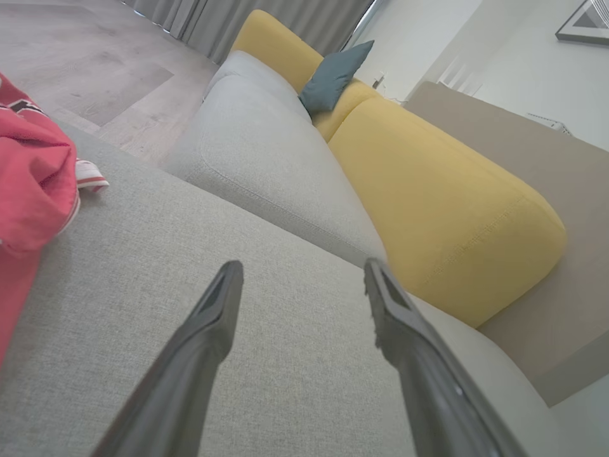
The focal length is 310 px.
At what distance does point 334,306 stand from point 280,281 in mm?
77

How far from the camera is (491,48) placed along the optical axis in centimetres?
175.6

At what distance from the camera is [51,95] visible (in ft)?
3.429

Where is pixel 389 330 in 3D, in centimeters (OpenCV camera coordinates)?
(2.2, 2.7, 8.1)

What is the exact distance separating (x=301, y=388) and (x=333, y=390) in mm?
36

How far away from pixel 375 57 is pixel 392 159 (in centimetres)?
187.1

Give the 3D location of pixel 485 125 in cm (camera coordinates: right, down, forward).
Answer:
(72.6, -41.2, 125.4)

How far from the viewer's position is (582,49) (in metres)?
1.342

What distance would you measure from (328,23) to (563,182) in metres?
3.210

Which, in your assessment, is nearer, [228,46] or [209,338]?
[209,338]

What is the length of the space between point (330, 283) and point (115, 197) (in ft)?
0.886

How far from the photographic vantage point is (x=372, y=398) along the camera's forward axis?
0.291m

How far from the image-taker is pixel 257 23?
2471 mm

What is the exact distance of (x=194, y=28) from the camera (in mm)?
3145

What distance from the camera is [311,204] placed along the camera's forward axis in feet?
2.302

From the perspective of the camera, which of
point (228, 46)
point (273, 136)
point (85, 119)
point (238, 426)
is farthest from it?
point (228, 46)

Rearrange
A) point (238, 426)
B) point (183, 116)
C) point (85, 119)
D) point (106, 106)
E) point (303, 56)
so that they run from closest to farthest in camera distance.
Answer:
point (238, 426)
point (85, 119)
point (106, 106)
point (183, 116)
point (303, 56)

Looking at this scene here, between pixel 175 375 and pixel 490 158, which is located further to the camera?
pixel 490 158

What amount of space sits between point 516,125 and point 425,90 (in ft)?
2.414

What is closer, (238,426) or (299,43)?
(238,426)

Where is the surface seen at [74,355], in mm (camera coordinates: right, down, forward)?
(-136, 75, 175)

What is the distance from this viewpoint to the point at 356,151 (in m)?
1.349

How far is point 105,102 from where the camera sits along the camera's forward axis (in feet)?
4.076
